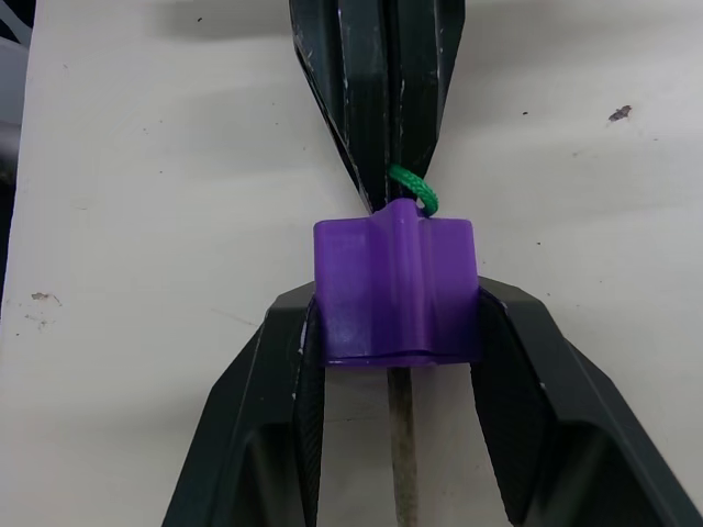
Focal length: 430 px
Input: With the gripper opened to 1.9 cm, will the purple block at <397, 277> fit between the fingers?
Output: no
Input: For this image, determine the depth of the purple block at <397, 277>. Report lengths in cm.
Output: around 7.8 cm
